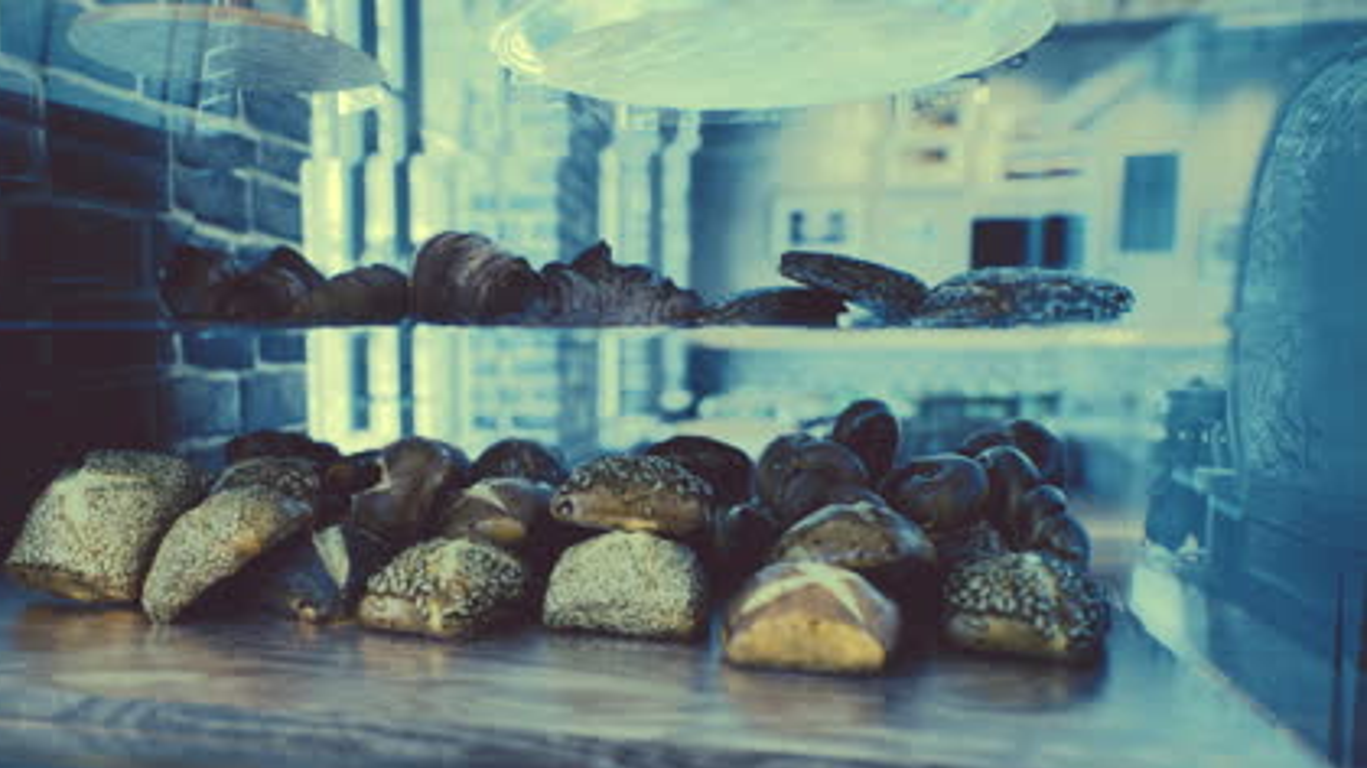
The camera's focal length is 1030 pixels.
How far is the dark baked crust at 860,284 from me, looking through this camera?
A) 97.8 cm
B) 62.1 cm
B) 62.1 cm
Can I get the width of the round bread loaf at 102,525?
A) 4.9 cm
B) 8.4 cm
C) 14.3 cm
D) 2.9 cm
B) 8.4 cm
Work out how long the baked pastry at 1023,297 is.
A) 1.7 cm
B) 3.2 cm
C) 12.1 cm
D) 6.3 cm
C) 12.1 cm
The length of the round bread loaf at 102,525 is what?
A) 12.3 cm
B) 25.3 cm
A) 12.3 cm
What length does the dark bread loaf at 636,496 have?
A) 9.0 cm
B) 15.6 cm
A) 9.0 cm
